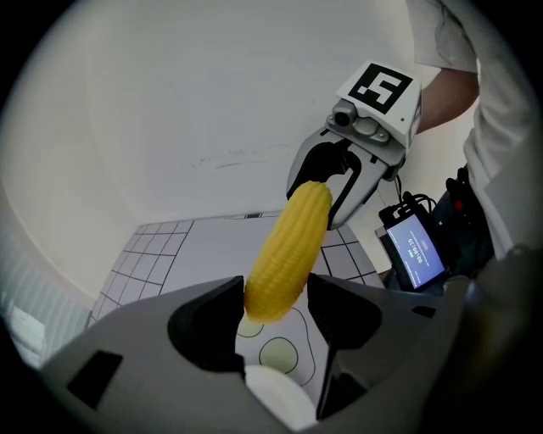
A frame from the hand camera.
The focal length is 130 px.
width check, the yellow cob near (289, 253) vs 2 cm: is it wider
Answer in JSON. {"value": true}
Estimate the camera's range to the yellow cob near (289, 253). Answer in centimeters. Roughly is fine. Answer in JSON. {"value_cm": 9}
